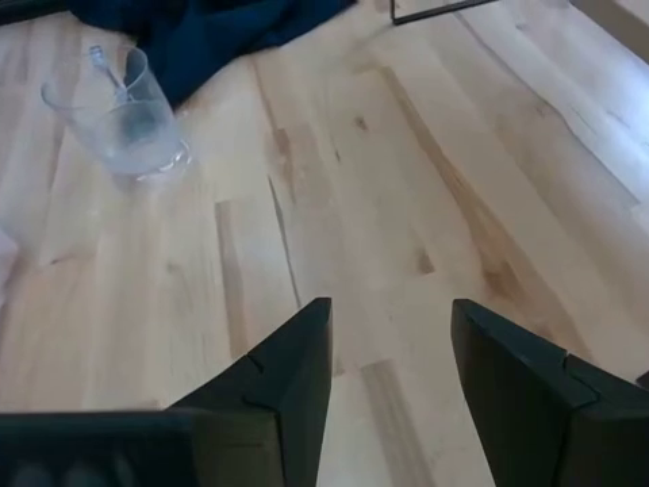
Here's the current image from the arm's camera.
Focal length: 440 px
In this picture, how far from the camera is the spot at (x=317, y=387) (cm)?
8.1cm
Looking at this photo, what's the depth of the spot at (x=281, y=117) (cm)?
38.6cm
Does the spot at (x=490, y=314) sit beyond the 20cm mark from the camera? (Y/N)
N
